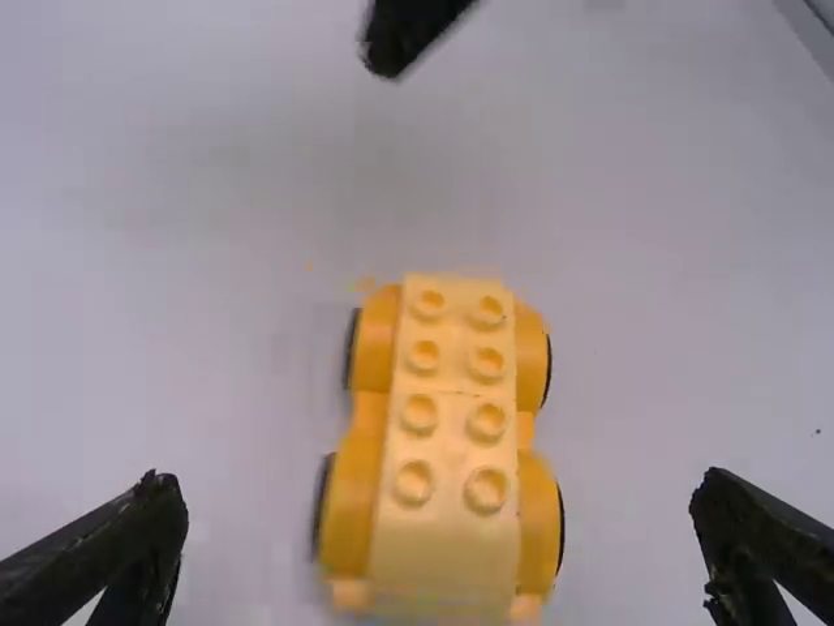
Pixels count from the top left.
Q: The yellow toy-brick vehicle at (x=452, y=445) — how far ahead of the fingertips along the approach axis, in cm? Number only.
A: 2.1
